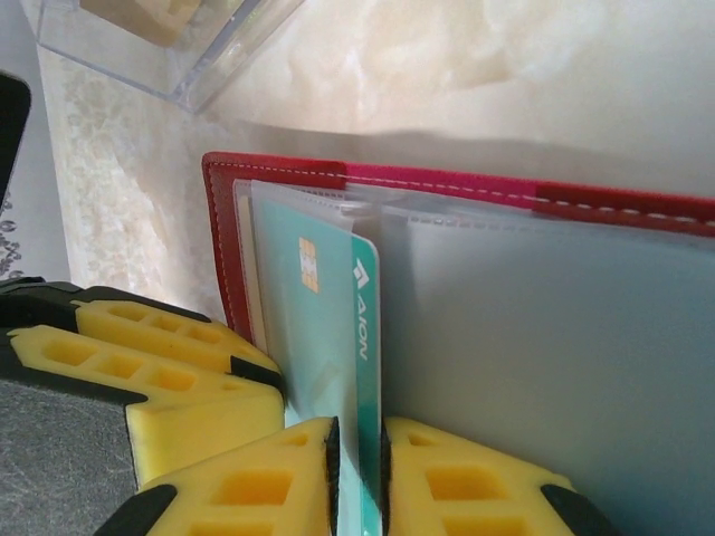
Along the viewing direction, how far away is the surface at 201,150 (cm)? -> 16.4
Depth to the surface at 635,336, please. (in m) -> 0.060
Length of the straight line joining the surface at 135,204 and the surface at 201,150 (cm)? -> 10.0
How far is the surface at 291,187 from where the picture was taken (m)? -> 0.106
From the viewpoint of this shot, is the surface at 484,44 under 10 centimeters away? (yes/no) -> yes
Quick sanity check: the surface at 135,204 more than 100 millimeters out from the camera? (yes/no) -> yes
